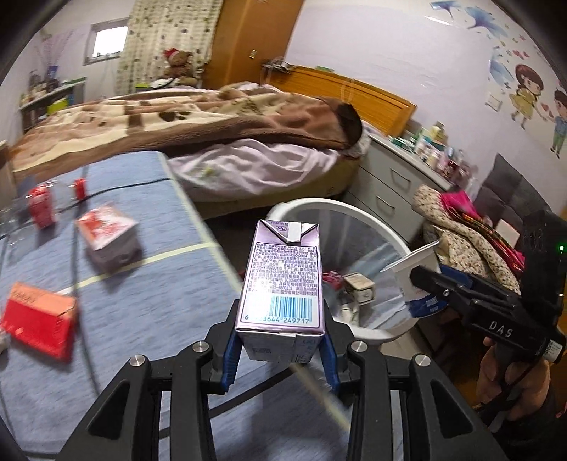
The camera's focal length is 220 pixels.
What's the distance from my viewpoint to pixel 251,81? Maybe 61.1 inches.
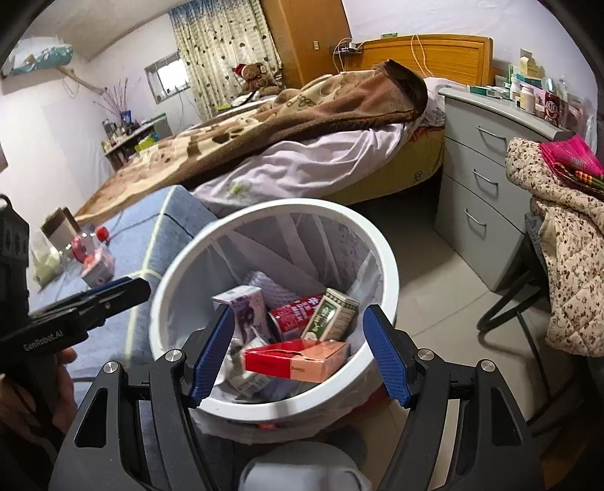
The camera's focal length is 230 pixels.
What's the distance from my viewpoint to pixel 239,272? Maybe 12.2 inches.
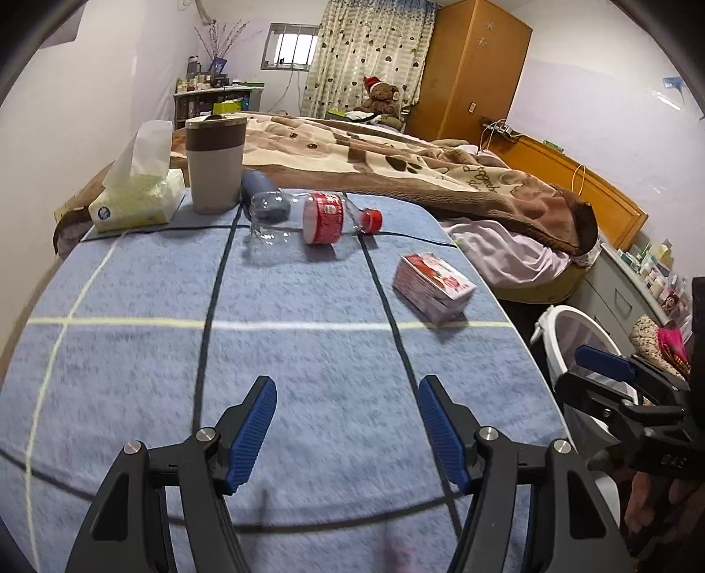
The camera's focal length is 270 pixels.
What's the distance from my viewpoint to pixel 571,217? Maybe 27.6 inches.
